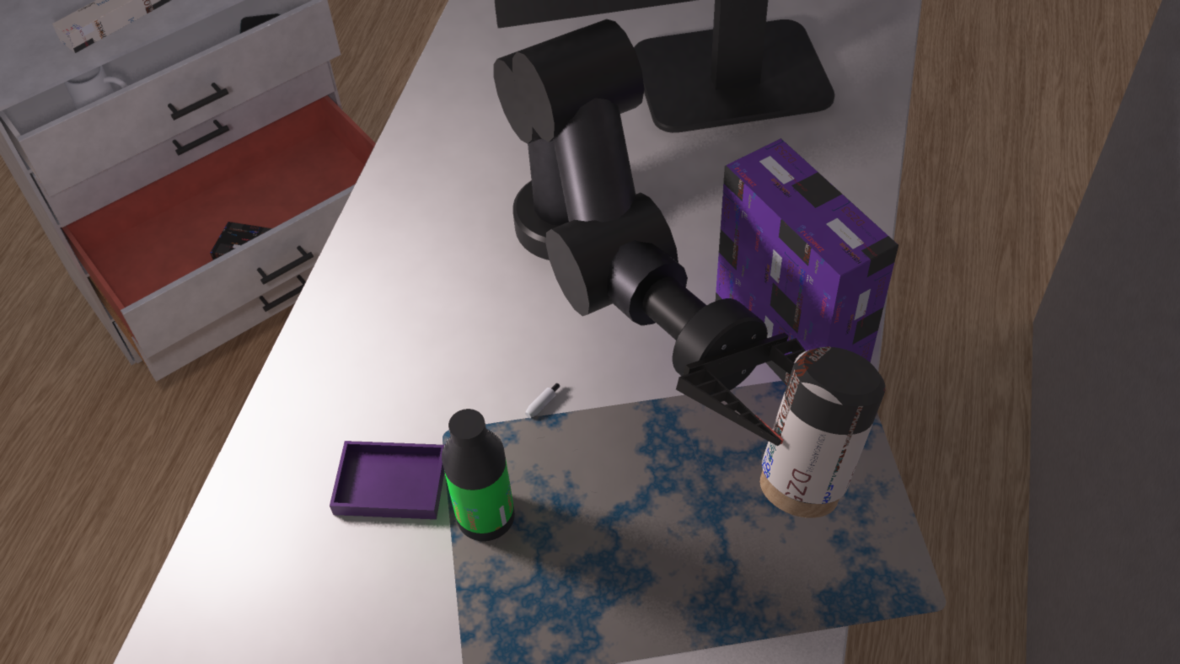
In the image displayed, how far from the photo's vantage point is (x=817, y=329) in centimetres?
107.4

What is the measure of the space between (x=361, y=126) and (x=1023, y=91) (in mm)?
1551

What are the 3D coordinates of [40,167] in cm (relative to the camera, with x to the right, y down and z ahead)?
(-86.9, -26.1, 190.9)

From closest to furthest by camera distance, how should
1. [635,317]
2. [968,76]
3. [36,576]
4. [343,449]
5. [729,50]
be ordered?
1. [635,317]
2. [343,449]
3. [729,50]
4. [36,576]
5. [968,76]

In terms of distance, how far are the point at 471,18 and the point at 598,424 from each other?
655 millimetres

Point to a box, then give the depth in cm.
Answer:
(801, 254), 103.7 cm

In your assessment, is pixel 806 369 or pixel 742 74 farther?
pixel 742 74

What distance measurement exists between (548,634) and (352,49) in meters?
2.268

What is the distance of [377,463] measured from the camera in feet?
3.735

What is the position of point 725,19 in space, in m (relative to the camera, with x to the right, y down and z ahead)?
(0.153, -0.353, 1.363)

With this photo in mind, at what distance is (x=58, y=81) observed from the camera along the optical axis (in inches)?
76.08

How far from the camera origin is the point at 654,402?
3.853 feet

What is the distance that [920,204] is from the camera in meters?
2.605

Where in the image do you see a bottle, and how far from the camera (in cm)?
[477,477], 100.4 cm

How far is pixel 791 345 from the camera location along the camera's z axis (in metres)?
1.028

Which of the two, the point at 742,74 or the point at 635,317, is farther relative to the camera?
the point at 742,74

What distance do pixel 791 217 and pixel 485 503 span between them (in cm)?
36.1

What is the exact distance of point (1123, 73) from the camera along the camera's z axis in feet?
9.327

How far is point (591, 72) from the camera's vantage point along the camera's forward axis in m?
1.067
